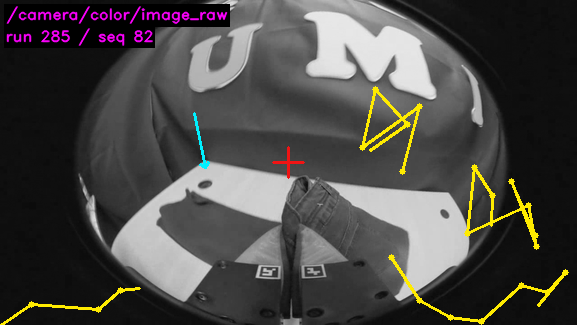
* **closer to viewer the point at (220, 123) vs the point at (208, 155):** point at (220, 123)
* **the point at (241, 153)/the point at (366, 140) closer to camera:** point at (366, 140)
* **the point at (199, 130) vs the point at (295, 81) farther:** point at (199, 130)
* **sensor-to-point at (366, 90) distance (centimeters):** 25
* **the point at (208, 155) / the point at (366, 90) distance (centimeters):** 57
